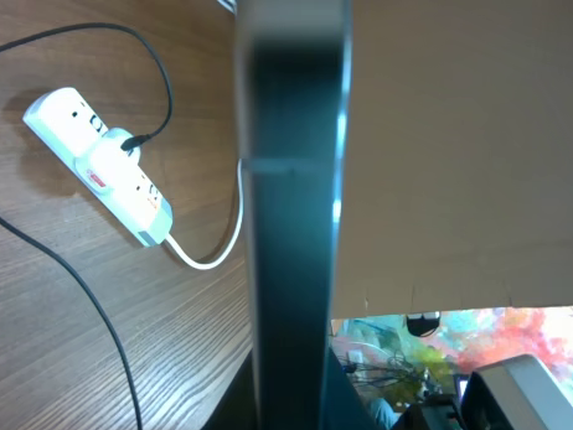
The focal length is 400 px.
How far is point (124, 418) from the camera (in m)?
0.457
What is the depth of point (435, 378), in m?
2.346
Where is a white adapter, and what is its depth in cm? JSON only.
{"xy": [61, 118], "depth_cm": 40.5}
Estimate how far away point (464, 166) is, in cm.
84.7
